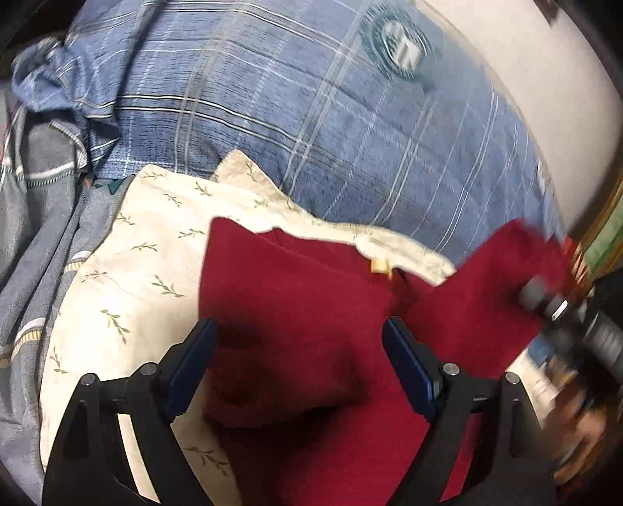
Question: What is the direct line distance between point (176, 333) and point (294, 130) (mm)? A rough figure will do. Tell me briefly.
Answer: Roughly 245 mm in a straight line.

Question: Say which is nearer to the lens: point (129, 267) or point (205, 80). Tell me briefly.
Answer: Going with point (129, 267).

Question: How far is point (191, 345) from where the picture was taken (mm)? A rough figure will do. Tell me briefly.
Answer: 87 mm, roughly.

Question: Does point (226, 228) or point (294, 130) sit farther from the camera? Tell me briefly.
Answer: Point (294, 130) is the more distant one.

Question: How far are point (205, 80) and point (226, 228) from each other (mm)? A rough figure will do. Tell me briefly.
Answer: approx 191 mm

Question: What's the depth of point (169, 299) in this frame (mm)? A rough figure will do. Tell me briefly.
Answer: Roughly 153 mm.

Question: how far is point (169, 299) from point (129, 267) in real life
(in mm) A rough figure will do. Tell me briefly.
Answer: Roughly 46 mm.

